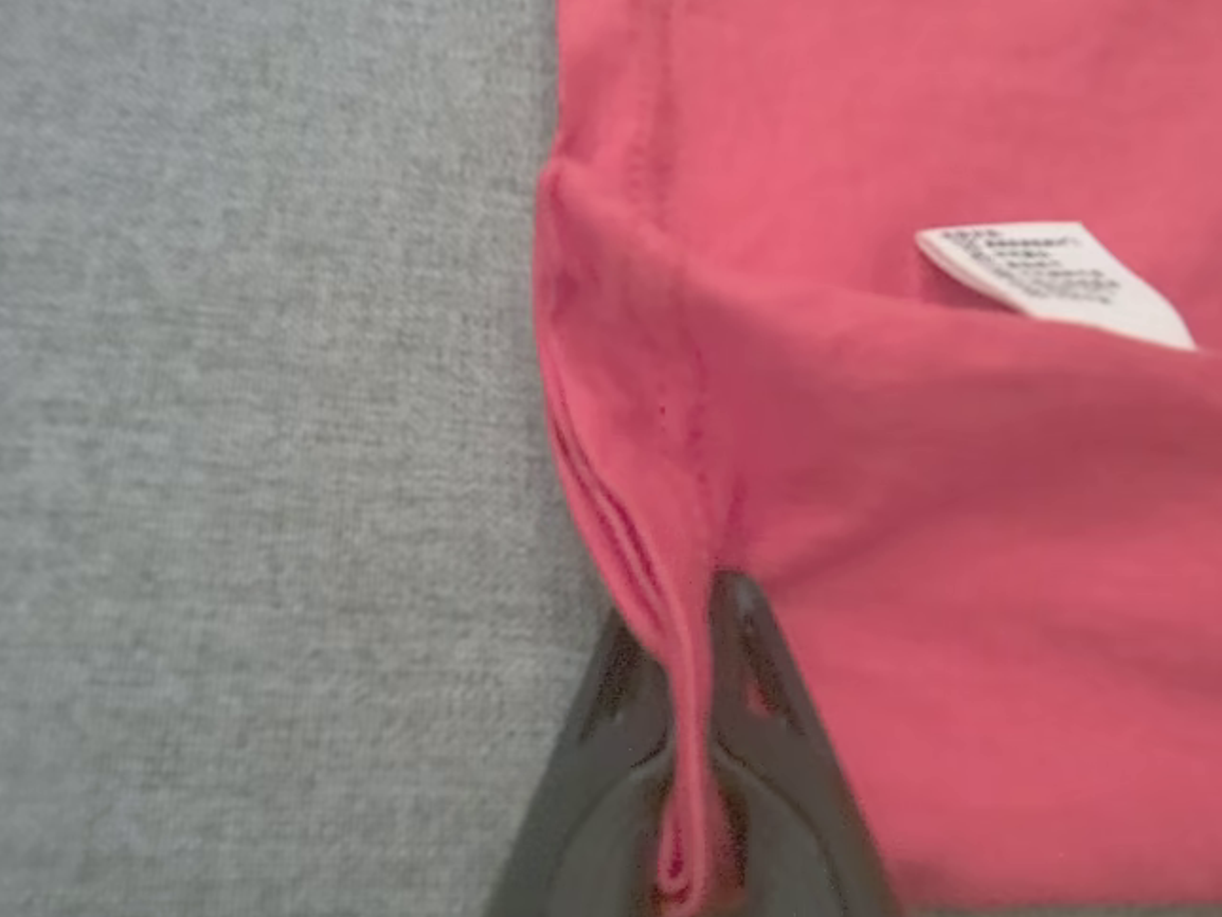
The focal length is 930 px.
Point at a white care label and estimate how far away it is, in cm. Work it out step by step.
Position in the image: (1044, 268)
Opposite edges: (918, 240), (1159, 292)
Size in pixels = sqrt((1159 - 918)^2 + (292 - 240)^2) = 247 px
True size: about 3.4 cm
Depth = focal length * true size / size in pixels = 930 * 3.4 / 247 = 12.8 cm
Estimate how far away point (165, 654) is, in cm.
8.7
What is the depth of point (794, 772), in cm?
7.6
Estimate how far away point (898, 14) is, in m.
0.147
